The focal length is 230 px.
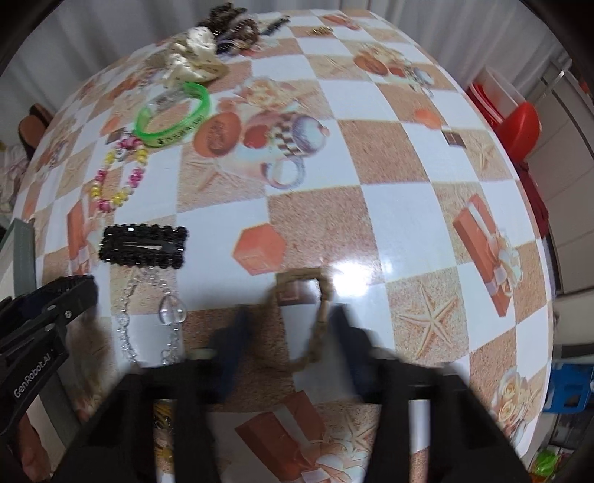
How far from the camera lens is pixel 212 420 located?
110 mm

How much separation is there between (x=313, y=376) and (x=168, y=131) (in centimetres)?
20.8

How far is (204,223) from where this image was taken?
0.141m

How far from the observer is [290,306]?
129mm

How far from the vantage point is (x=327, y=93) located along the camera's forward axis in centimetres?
17.3

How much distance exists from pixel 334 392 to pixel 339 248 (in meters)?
0.088

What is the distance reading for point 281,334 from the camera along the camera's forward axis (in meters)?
0.125

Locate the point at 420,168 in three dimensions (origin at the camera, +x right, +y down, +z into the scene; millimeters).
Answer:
(102, -67, 152)

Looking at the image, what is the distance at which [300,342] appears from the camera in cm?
12.3

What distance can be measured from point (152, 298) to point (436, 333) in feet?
0.617

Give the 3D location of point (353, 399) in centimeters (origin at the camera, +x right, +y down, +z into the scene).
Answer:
(3.8, 8.8, 11.4)

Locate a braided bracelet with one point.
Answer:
(303, 316)

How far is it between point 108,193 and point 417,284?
10.03 inches

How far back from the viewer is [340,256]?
0.136 meters

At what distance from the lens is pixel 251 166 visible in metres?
0.151

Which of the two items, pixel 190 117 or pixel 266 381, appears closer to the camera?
pixel 266 381

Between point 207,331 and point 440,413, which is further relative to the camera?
point 207,331

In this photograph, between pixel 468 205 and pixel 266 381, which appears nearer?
pixel 266 381
